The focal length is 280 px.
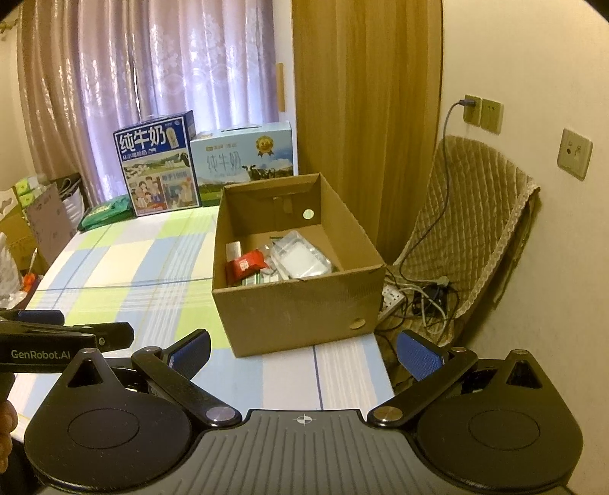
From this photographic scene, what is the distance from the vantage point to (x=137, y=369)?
0.072m

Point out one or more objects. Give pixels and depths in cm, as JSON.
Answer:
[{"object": "cardboard box", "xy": [296, 305], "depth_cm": 34.8}, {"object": "curtains", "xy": [152, 76], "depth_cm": 121.6}]

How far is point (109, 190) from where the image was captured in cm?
154.9

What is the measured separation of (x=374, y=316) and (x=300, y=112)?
66.9 centimetres

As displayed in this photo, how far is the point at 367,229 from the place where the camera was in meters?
1.081

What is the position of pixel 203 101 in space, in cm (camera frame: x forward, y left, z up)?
(138.5, 57.4, 92.8)

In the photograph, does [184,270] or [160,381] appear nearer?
[160,381]

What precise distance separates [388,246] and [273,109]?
1.004m

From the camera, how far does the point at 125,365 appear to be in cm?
7.3

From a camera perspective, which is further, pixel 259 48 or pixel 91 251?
pixel 259 48

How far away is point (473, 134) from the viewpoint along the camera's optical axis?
2.247ft

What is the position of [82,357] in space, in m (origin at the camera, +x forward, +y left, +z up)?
(0.066, 0.069, -0.030)

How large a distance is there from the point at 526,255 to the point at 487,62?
540 mm

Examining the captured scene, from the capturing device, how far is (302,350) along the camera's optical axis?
1.317 ft

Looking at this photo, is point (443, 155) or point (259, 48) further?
point (259, 48)

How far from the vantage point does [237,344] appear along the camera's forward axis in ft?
1.229

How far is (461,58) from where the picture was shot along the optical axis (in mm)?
612

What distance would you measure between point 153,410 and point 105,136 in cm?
195.2
